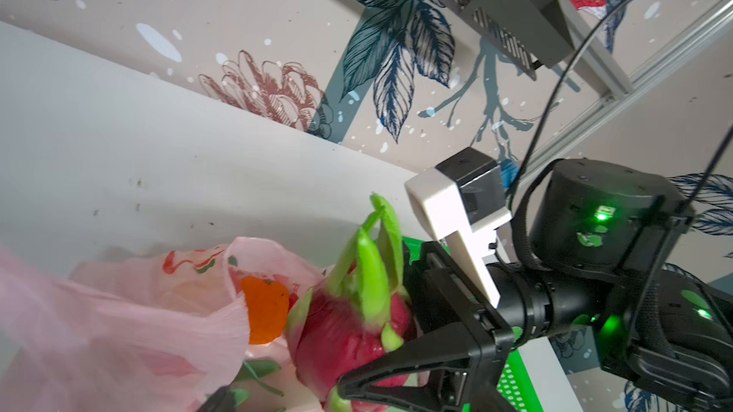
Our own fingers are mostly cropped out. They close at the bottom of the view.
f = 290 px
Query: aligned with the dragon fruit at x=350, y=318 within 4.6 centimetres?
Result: yes
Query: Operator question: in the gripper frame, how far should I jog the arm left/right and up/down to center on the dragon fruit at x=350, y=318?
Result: left: 0.001 metres; down: 0.028 metres
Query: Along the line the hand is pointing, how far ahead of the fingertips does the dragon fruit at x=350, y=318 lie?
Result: 0.065 metres
